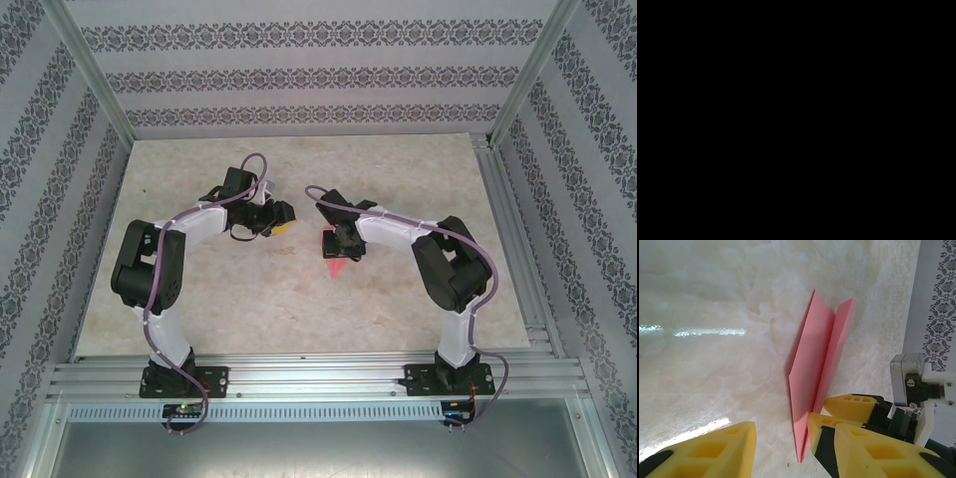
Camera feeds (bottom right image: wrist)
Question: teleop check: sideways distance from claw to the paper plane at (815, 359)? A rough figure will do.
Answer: Right by 1 inch.

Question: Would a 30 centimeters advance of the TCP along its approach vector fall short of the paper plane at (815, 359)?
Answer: No.

